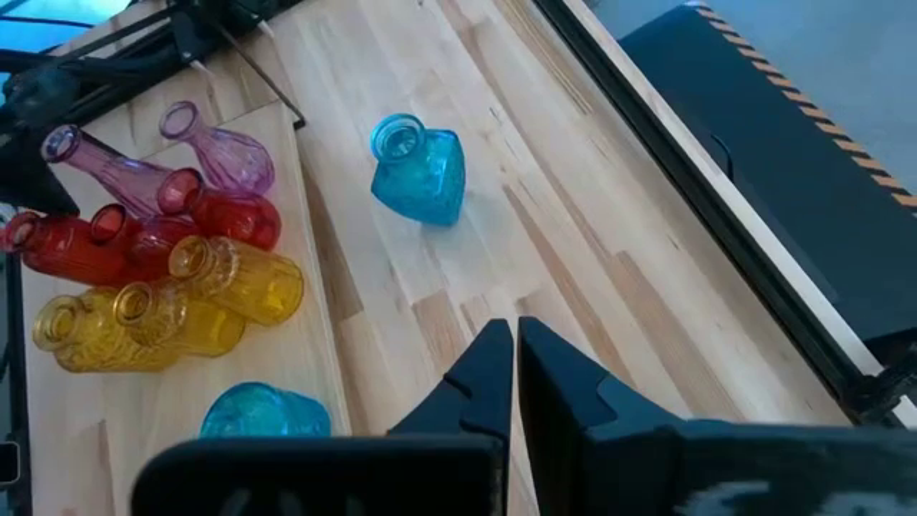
From which side of the photo should a sideways-moving cover start so that the square cyan vase seen at (419, 179) stays visible longer than the yellow vase seen at (239, 277), right or left? Answer: left
Suppose the square cyan vase seen at (419, 179) got nudged directly away from the pink vase seen at (234, 158). Would it move to the left or right in the image? Answer: right
Would swinging the camera left bring the yellow vase seen at (239, 277) closer to the middle of the image? Answer: yes
